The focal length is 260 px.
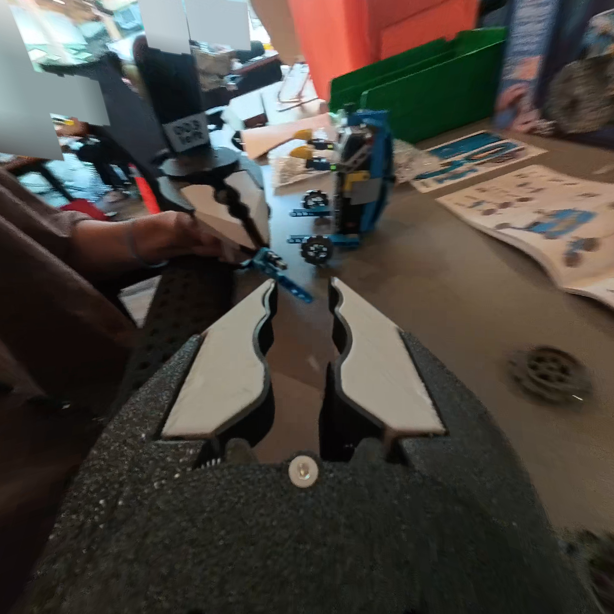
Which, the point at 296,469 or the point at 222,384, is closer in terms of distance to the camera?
the point at 296,469

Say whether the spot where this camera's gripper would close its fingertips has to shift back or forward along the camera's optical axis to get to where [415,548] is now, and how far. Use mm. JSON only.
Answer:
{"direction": "back", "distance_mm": 110}

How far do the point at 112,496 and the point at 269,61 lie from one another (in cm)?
311.7

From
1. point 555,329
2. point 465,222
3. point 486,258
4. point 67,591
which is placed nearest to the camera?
point 67,591

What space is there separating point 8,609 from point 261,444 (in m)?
0.203

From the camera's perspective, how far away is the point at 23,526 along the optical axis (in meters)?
0.198

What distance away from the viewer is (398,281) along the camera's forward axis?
263 mm

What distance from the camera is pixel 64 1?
3.873 meters

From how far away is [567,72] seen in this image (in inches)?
12.42

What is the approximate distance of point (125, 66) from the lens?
46.61 inches

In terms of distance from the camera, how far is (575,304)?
0.201 m

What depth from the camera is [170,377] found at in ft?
0.251

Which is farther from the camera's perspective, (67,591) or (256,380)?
(256,380)

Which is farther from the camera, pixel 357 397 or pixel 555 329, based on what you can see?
pixel 555 329

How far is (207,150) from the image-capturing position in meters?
0.266

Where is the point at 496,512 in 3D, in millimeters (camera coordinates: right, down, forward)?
(36, 39, 49)

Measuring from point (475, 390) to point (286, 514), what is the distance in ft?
0.595

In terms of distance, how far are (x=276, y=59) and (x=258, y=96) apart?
1.300 meters

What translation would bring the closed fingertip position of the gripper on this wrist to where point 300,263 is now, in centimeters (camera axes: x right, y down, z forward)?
(-0.8, -4.0, 17.1)

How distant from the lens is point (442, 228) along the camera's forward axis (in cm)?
29.9

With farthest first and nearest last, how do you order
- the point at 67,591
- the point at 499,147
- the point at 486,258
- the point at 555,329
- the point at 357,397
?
1. the point at 499,147
2. the point at 486,258
3. the point at 555,329
4. the point at 357,397
5. the point at 67,591

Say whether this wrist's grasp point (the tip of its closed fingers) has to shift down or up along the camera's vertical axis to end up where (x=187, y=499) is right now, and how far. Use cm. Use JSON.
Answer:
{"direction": "down", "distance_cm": 5.1}

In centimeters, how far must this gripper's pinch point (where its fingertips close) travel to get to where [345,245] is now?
18.1

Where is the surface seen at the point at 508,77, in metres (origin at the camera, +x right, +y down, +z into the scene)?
(0.297, -0.338, 0.379)

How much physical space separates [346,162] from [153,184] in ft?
3.663

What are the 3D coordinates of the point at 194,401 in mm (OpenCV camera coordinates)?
(-31, 26, 70)

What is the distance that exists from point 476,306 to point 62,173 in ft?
16.808
